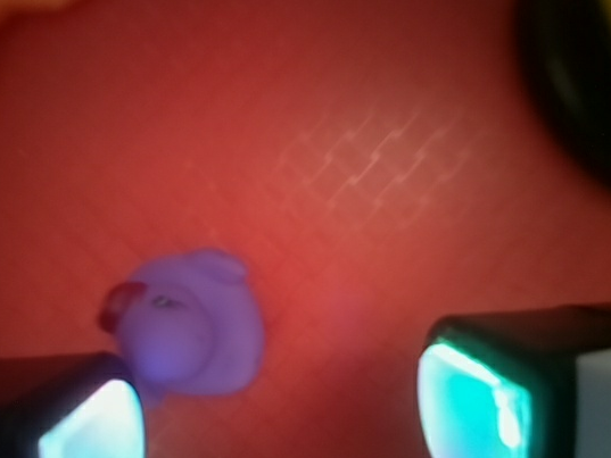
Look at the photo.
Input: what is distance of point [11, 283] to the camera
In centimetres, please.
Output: 8.5 centimetres
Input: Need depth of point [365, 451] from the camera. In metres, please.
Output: 0.088 metres
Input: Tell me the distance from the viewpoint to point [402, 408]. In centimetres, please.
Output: 9.0 centimetres
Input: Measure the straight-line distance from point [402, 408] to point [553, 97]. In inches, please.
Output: 3.5 inches
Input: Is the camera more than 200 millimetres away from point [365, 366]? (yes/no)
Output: no
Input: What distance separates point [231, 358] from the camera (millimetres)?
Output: 74 millimetres
